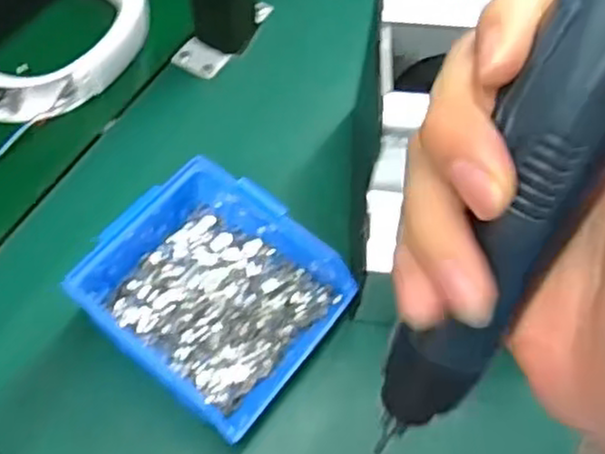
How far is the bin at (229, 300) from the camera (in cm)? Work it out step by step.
Edges: (122, 214), (301, 367)
True size ≈ 14.8 cm
Size in pixels = √((301 − 122)² + (367 − 214)²) = 235 px
Focal length ≈ 710 px
Distance from the camera = focal length × true size ÷ size in pixels = 710 × 14.8 ÷ 235 = 44.7 cm
